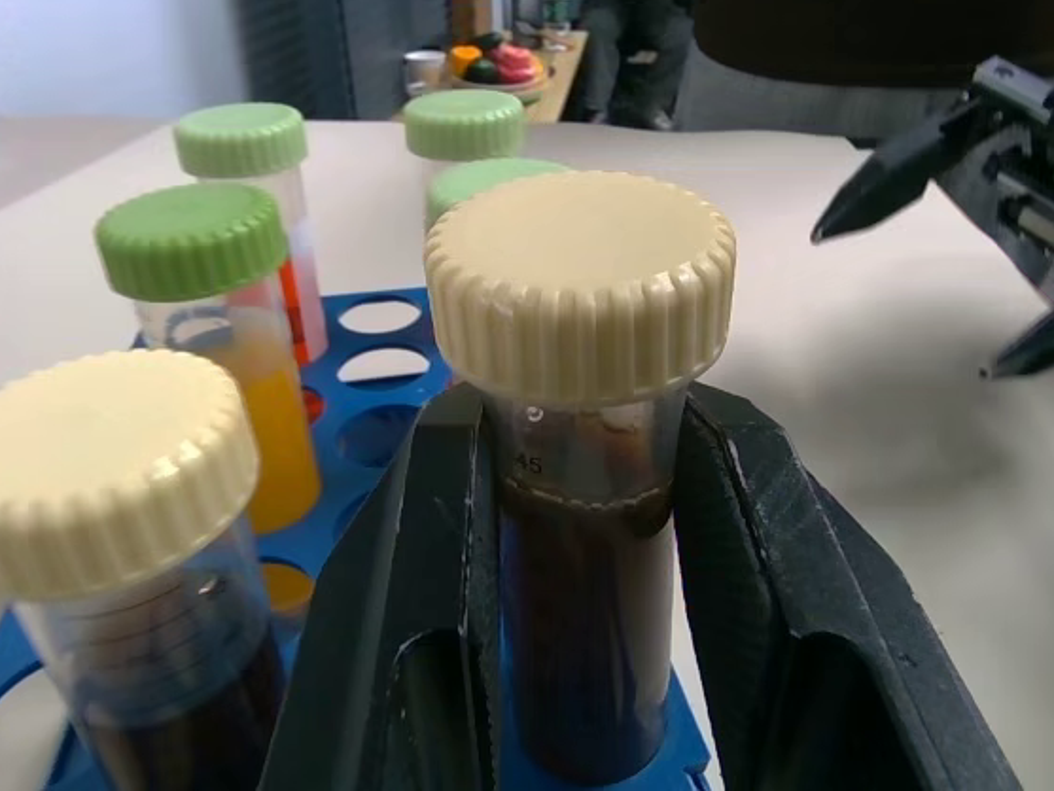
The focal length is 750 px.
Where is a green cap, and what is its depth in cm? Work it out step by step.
Location: (182, 243)
Endpoints: (102, 261), (280, 222)
Apparent size = √((280 - 102)² + (261 - 222)²) = 182 px
True size ≈ 3.3 cm
Depth = focal length × true size / apparent size = 750 × 3.3 / 182 = 13.6 cm
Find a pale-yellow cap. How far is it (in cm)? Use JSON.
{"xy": [581, 284], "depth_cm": 6.8}
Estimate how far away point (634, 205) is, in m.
0.082
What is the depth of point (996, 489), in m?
0.241
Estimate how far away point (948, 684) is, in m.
0.056
